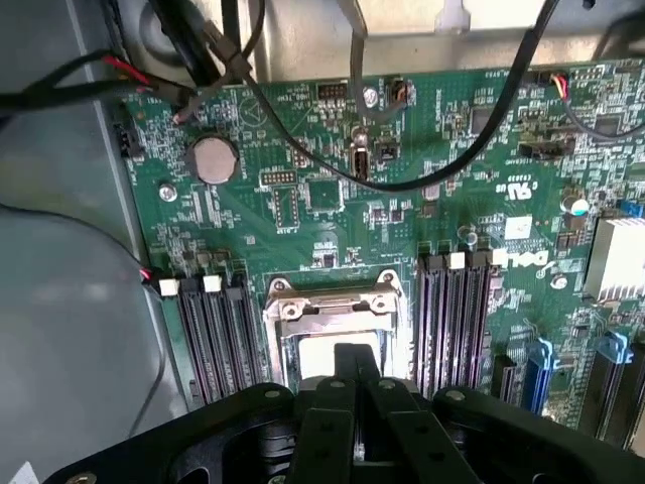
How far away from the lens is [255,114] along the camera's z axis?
17.4 centimetres

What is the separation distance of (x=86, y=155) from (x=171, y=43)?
0.198 feet

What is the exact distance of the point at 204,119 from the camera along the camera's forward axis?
17.4 cm

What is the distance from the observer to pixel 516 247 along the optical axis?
204 mm

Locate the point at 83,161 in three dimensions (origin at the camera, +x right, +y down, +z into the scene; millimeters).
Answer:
(-91, -32, 150)

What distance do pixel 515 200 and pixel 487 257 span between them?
3.3 centimetres

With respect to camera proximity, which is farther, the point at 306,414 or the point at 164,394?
the point at 164,394

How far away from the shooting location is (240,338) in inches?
8.53

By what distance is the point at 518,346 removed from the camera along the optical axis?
9.03 inches

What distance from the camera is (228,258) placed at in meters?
0.200

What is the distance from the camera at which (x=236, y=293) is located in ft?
0.607

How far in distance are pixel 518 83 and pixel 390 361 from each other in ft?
0.494

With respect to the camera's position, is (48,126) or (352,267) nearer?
(48,126)

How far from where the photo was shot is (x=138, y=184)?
7.22 inches

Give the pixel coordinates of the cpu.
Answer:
(320, 361)

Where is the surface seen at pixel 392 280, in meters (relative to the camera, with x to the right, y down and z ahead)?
(0.037, 0.018, 0.207)

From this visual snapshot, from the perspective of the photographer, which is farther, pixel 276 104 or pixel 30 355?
pixel 276 104

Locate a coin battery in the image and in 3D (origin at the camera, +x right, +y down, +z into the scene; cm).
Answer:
[214, 157], at (-4.8, -3.9, 17.5)
